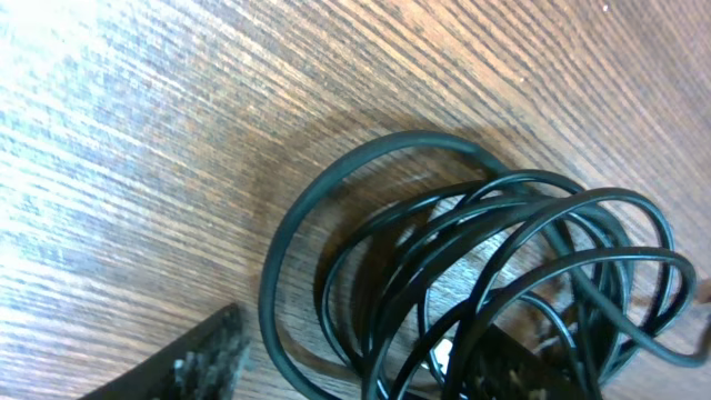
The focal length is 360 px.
1. Distance from camera: which is greater, pixel (584, 347) or pixel (93, 329)?
Pixel (584, 347)
2. depth from camera for the coil at (467, 245)
9.1 centimetres
3. Looking at this photo, what's the depth of pixel (593, 212)?
10.2 centimetres
4. Is the distance from the camera to pixel (572, 141) smaller than the distance from the camera to pixel (207, 356)?
No
